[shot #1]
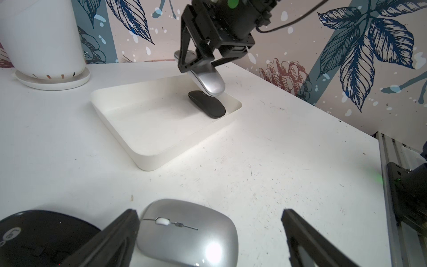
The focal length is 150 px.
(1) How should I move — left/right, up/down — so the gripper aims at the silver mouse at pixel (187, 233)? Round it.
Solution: Left by 1 inch and down by 3 inches
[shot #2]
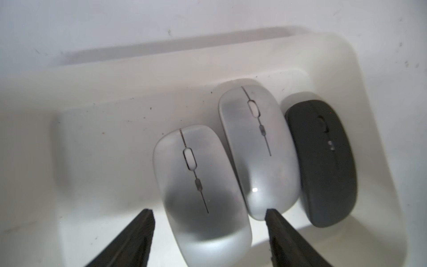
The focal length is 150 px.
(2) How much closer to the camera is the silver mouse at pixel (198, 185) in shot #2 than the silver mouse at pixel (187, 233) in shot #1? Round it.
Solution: 2 inches
